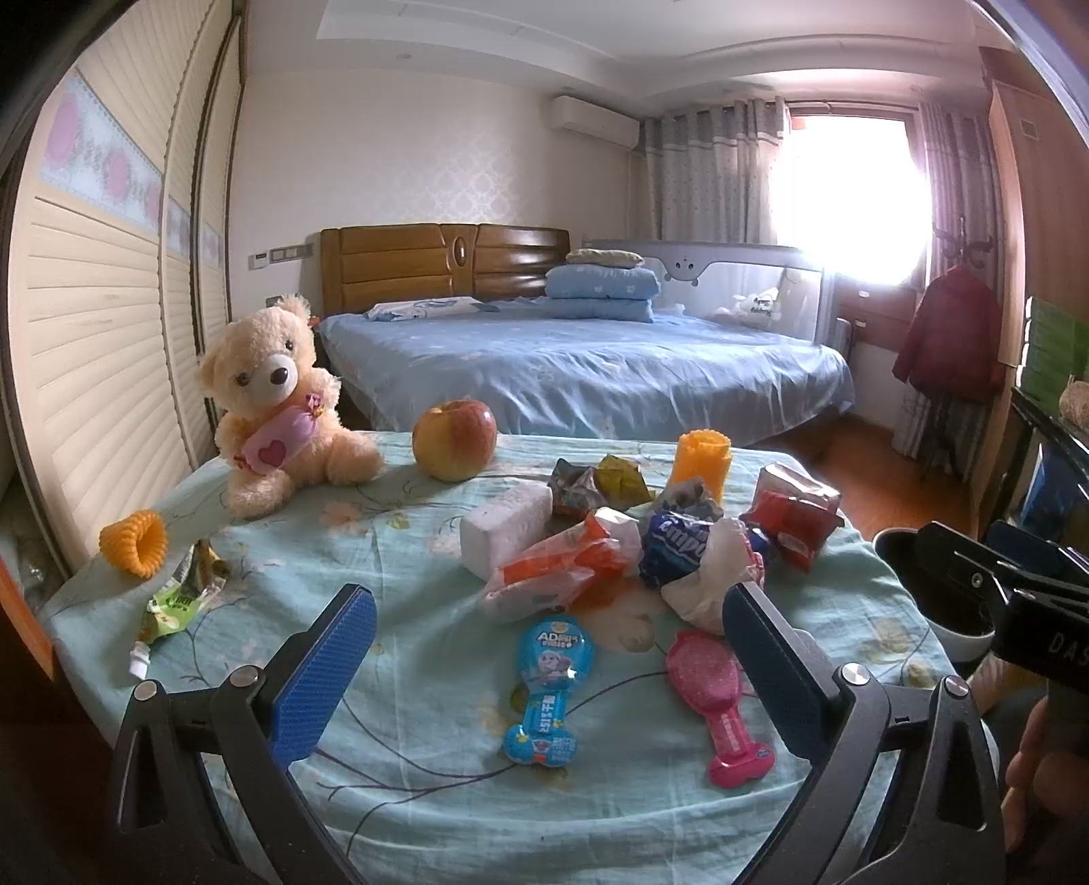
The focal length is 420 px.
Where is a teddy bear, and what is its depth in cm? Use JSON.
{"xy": [280, 402], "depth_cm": 34.9}
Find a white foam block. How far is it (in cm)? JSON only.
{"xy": [504, 528], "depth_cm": 29.8}
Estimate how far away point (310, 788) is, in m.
0.138
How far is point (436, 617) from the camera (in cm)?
26.8
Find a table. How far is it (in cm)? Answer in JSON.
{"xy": [423, 804], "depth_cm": 14.6}
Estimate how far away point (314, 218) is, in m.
1.823
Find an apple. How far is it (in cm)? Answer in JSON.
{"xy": [454, 440], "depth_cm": 41.7}
